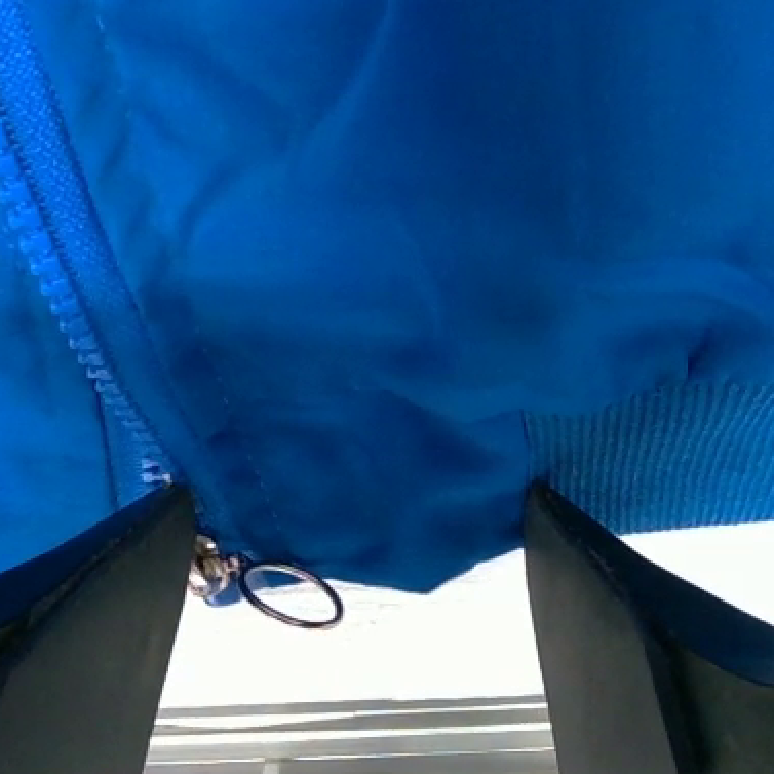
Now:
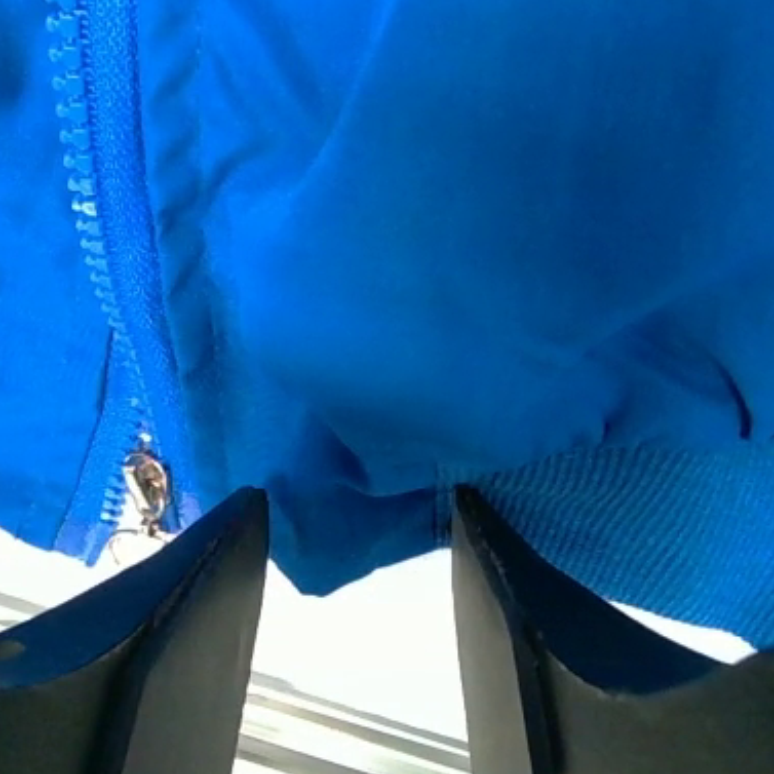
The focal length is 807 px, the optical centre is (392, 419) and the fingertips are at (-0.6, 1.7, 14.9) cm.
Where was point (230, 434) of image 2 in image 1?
[269, 482]
